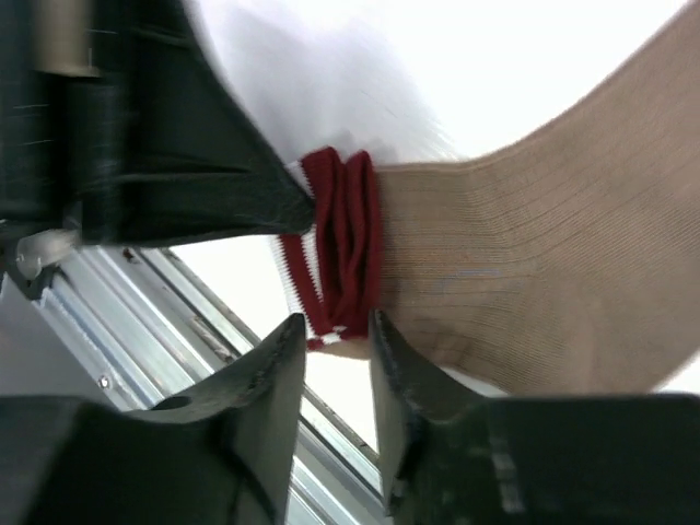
How distant is the taupe sock at pixel x=547, y=273 from the folded maroon-and-white striped cuff at pixel x=345, y=235?
The 3D distance between the folded maroon-and-white striped cuff at pixel x=345, y=235 and the taupe sock at pixel x=547, y=273 comes to 0.076 meters.
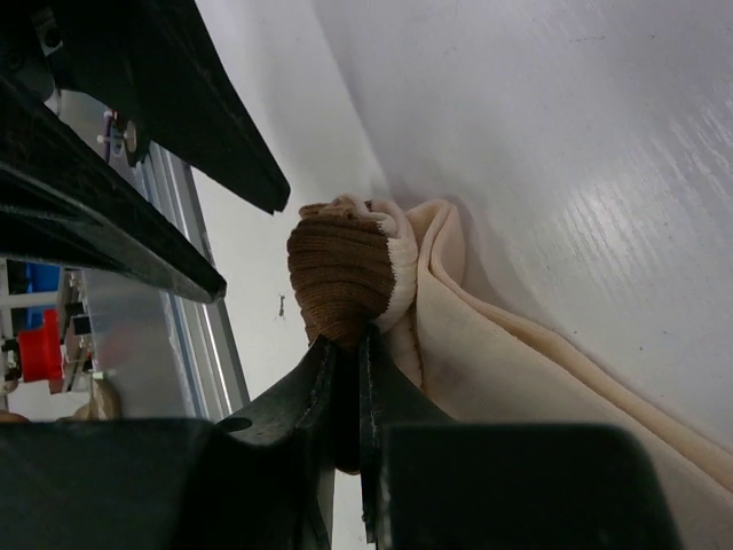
How distant is the point at x=343, y=347 from the ribbed brown cuff at pixel x=338, y=269?
The 3D distance between the ribbed brown cuff at pixel x=338, y=269 and the point at x=343, y=347 comes to 0.023 meters.
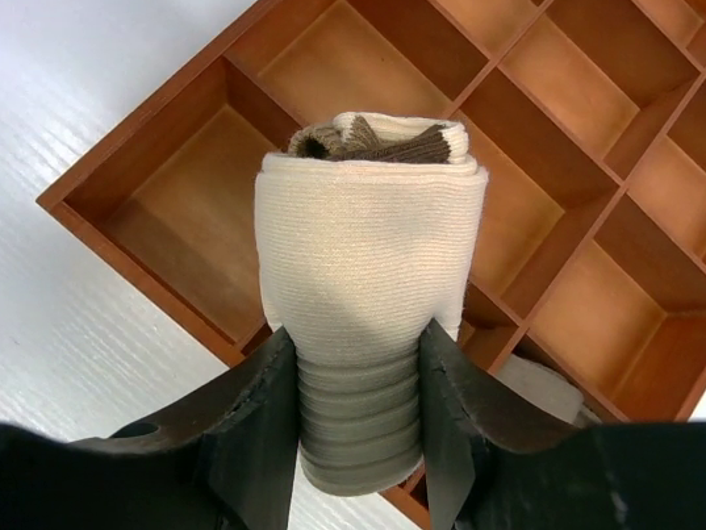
How distant is the rolled sock at pixel x=370, y=232 from the pale sock at pixel x=537, y=384?
The 3D distance between the pale sock at pixel x=537, y=384 and the rolled sock at pixel x=370, y=232 comes to 0.145 meters.
